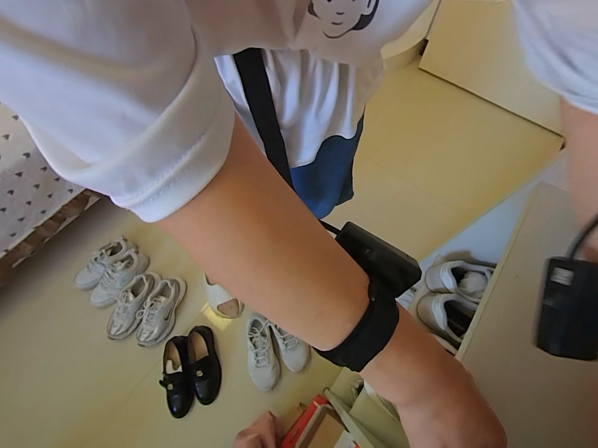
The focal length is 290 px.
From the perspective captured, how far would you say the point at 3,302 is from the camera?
933 mm

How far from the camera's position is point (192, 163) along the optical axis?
0.125 meters

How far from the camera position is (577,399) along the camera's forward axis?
0.798 feet

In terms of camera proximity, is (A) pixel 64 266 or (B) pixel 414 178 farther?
(B) pixel 414 178

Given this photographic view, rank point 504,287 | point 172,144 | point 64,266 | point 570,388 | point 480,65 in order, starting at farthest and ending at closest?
1. point 480,65
2. point 64,266
3. point 504,287
4. point 570,388
5. point 172,144

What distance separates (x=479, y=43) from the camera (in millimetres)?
1233

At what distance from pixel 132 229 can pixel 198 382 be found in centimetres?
60.9

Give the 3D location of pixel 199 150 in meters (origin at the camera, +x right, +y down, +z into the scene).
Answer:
(-0.044, -0.032, 0.126)

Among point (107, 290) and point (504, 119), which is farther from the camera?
point (504, 119)

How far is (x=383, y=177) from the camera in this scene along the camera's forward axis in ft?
4.494

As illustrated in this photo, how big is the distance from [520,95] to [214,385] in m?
1.540

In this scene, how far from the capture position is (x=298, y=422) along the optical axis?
2.518 feet

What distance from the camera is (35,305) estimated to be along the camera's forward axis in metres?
0.961

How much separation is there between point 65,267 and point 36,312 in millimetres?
188

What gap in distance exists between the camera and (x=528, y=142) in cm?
108.3

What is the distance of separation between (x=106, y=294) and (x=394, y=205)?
3.939 ft

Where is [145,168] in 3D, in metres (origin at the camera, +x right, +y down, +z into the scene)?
(-0.063, -0.023, 0.118)

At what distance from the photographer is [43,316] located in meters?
0.951

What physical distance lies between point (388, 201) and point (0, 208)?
4.476 ft

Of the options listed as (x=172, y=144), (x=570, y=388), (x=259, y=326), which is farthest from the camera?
(x=259, y=326)

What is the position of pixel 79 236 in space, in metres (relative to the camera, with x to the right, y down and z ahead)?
(-0.888, 0.052, 1.167)

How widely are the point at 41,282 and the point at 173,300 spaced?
478mm

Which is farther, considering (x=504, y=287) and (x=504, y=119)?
(x=504, y=119)
